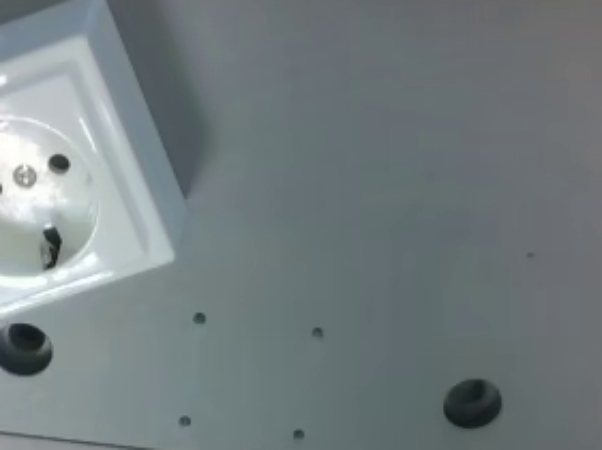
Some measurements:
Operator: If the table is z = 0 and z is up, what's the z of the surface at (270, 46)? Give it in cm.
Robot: ~0.0 cm
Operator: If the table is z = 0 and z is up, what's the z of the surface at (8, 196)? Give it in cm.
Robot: ~3.3 cm
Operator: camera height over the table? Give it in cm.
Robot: ~35.2 cm
